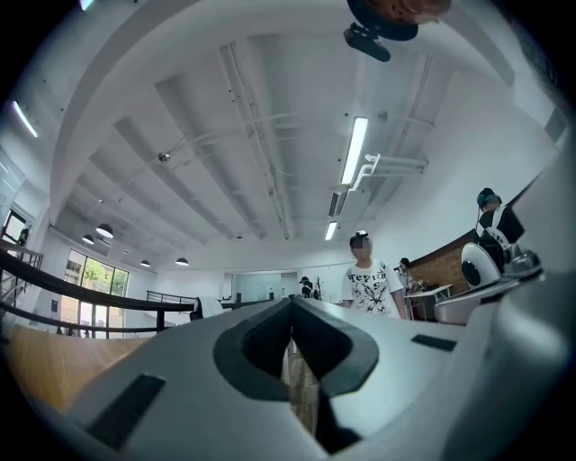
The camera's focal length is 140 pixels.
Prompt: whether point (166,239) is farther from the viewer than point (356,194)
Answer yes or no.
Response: Yes

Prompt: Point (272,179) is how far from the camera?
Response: 268 cm

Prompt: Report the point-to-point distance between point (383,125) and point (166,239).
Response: 765 cm

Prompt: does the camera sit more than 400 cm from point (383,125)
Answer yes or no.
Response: No

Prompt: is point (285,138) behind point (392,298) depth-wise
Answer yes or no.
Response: Yes

